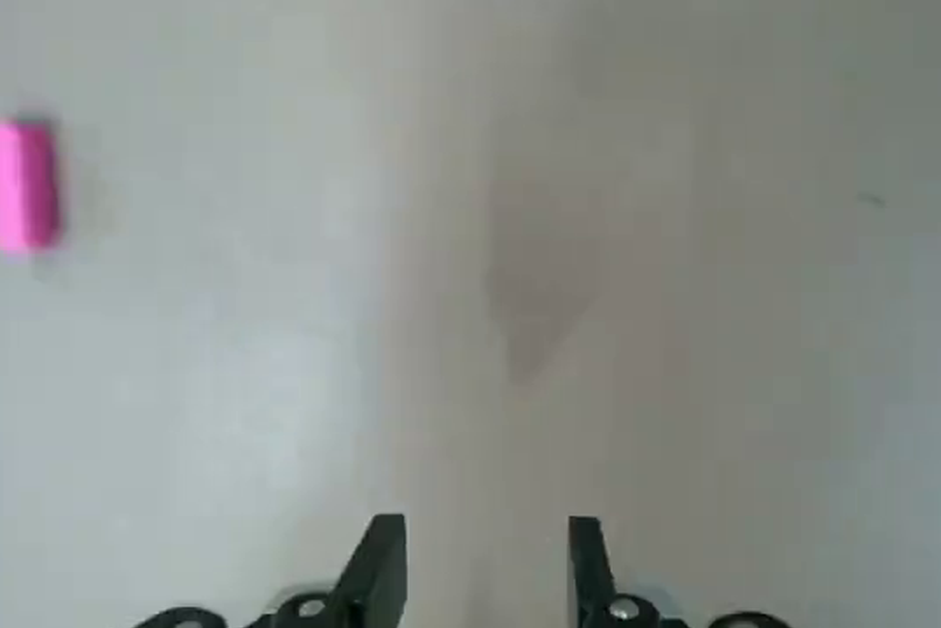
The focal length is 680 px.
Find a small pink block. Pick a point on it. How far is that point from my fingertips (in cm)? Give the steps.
Where the fingertips would meet: pixel (488, 550), depth ≈ 15.6 cm
Small pink block: pixel (14, 153), depth ≈ 19.4 cm
Forward = object depth - fingertip depth = 19.4 - 15.6 = 3.8 cm
Right of the fingertips ≈ -13.9 cm
Down from the fingertips ≈ -10.2 cm
Total distance = √(forward² + right² + down²) = √(3.8² + (-13.9)² + (-10.2)²) = 17.7 cm
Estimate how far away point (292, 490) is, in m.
0.227
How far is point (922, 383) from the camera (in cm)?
21.1
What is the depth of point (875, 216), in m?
0.201
